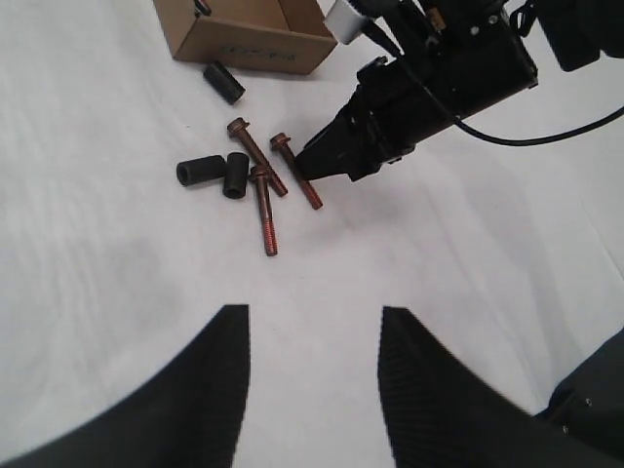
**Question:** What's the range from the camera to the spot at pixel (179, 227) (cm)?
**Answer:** 34.0 centimetres.

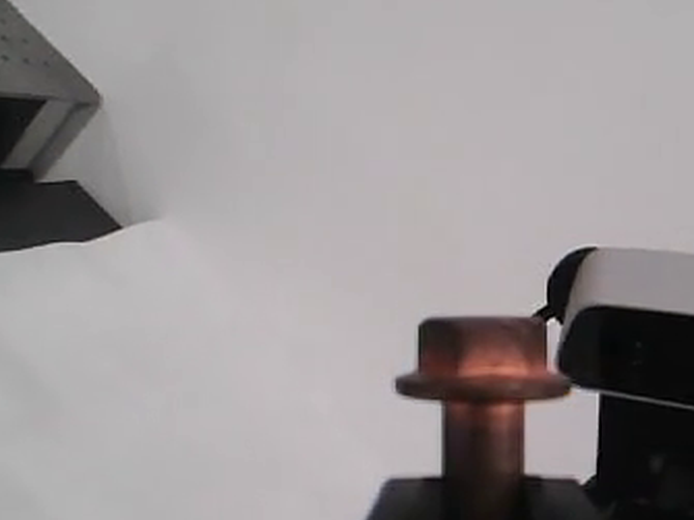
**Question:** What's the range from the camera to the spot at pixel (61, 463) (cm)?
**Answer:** 56.9 centimetres.

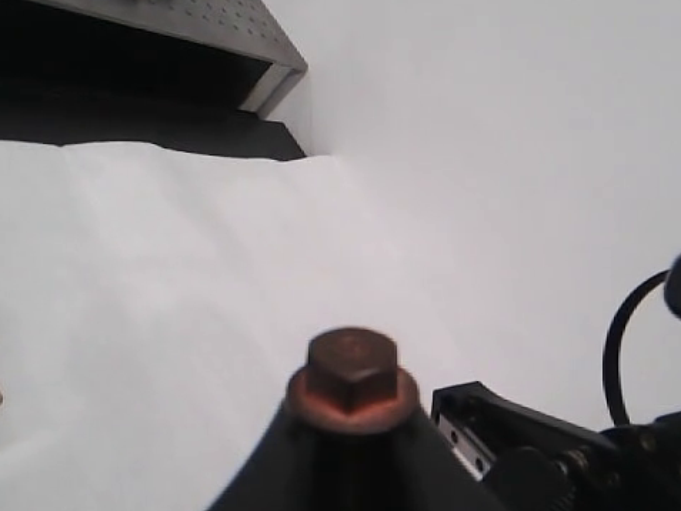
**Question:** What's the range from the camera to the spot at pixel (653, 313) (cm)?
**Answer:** 63.2 centimetres.

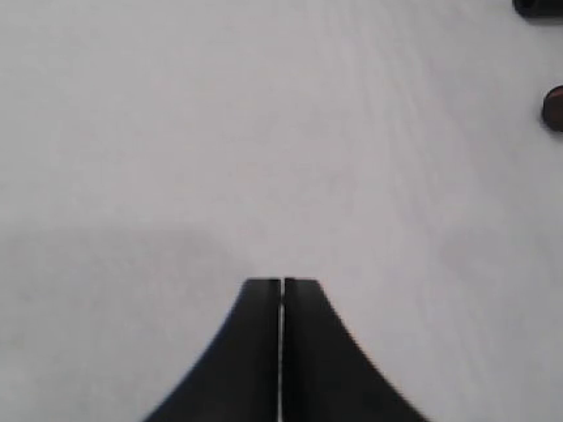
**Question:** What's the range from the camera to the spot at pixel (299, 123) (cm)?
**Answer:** 23.9 centimetres.

